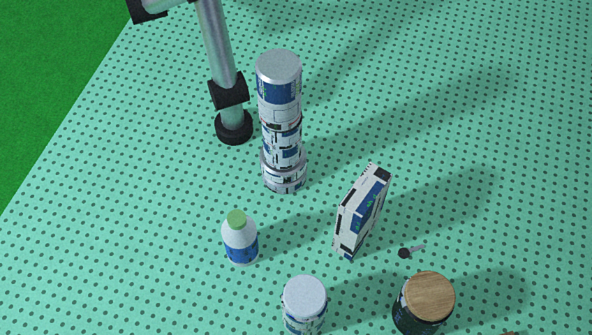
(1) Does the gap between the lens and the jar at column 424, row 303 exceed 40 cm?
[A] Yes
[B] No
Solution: A
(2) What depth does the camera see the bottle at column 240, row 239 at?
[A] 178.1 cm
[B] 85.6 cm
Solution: B
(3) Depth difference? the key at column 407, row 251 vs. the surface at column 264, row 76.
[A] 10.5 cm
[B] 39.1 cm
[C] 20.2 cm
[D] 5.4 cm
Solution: C
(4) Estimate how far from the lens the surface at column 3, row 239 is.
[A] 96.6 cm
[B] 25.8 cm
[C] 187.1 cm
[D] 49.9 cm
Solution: A
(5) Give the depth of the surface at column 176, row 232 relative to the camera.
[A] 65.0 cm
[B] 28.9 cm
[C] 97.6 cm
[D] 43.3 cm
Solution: C
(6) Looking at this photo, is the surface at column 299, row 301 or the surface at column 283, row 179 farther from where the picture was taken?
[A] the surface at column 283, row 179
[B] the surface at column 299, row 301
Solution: A
